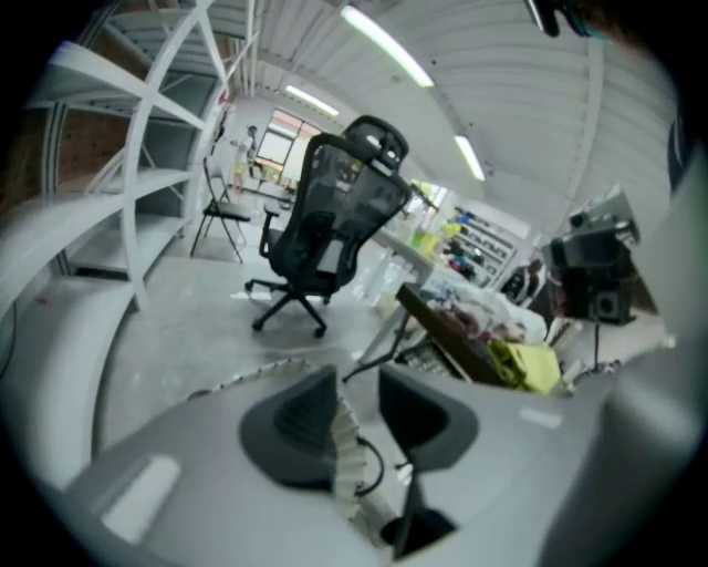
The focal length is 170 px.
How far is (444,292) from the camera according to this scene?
0.52 m

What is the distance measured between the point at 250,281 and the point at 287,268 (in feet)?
1.74

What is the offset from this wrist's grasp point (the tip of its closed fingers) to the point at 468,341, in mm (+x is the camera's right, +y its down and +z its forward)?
(312, 110, 292)

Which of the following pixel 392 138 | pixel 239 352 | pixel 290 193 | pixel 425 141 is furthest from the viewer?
pixel 290 193

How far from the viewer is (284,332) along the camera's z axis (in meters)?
0.94

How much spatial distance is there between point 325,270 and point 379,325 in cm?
88.8

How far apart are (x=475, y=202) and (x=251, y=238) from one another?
4.81 metres

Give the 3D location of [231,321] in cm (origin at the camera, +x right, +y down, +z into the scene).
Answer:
(-68.9, 21.6, 80.3)

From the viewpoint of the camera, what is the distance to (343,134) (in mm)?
492

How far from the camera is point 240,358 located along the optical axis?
0.67 meters

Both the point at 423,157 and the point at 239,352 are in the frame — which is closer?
the point at 239,352

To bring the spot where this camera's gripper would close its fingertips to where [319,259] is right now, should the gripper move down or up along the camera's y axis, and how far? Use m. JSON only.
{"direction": "up", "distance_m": 0.158}

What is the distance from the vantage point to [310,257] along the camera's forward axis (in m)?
0.73

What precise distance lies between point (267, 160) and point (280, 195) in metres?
1.11

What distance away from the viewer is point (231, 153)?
283.6 cm

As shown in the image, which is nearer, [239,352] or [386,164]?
[386,164]

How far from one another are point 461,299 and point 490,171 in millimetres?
3657

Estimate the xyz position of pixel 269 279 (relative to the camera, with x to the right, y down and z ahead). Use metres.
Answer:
(-0.695, -0.031, 1.277)

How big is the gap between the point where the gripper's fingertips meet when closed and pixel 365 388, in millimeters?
943

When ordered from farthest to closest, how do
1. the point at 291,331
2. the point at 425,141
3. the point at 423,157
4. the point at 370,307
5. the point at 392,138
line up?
the point at 423,157
the point at 425,141
the point at 370,307
the point at 291,331
the point at 392,138

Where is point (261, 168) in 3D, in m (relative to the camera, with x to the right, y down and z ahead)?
(-2.614, -3.229, 3.799)

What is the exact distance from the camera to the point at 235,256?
4.243 feet

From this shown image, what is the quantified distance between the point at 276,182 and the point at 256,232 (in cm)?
339.2

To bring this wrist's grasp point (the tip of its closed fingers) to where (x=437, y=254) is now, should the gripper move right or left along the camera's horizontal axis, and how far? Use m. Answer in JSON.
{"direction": "right", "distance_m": 0.415}

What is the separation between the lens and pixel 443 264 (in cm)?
77.9

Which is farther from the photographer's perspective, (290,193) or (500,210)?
(290,193)

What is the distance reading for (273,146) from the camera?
11.729 feet
